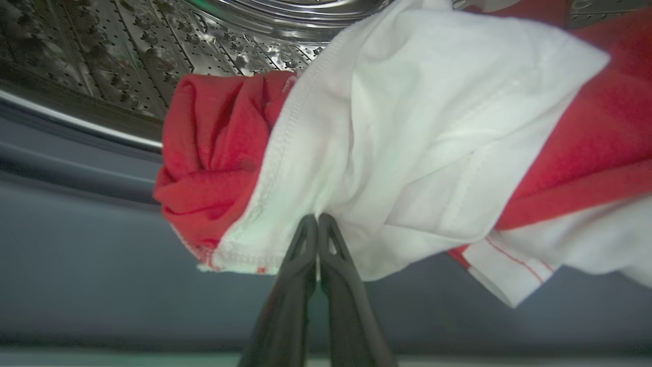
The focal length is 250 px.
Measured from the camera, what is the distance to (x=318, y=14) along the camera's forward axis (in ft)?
0.906

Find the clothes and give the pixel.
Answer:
[407,128]
